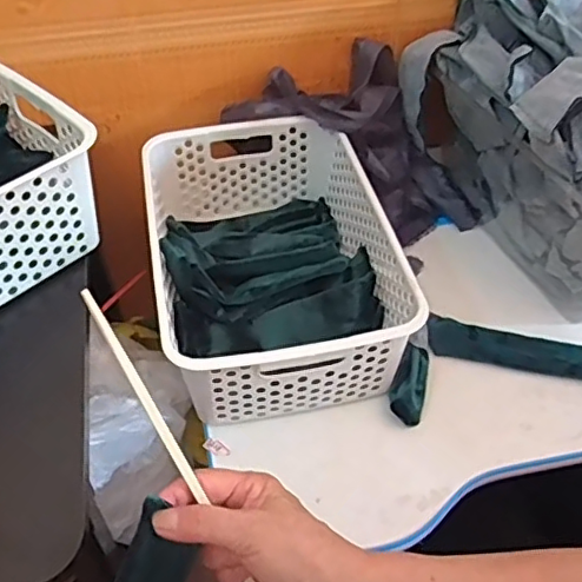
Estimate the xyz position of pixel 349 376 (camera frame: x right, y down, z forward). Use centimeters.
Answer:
(4.8, 7.0, 54.8)

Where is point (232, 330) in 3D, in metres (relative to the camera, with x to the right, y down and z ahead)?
(-0.051, 0.034, 0.576)

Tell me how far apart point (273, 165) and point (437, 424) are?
1.088ft

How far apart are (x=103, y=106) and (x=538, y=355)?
52.7cm

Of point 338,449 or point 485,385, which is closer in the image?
point 338,449

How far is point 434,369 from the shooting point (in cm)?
61.8

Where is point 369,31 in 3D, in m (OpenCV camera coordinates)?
(0.089, -0.295, 0.744)

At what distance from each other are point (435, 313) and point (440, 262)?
7.7cm

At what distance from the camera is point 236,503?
1.322 ft

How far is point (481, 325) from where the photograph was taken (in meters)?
0.658

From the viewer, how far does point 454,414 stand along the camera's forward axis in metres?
0.592

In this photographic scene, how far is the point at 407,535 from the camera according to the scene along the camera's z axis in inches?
20.64

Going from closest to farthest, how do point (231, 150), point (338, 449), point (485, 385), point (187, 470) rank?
point (187, 470)
point (338, 449)
point (485, 385)
point (231, 150)

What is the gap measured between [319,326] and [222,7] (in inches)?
14.07

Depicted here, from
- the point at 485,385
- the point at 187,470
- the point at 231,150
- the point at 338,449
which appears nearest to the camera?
the point at 187,470

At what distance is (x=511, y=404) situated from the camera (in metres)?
0.608

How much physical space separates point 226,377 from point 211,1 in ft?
1.326

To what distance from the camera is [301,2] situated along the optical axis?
2.283 feet

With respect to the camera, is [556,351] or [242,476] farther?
[556,351]

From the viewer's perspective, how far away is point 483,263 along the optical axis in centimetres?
73.5

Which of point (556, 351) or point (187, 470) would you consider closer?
point (187, 470)

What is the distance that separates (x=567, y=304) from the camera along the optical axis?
0.690 meters
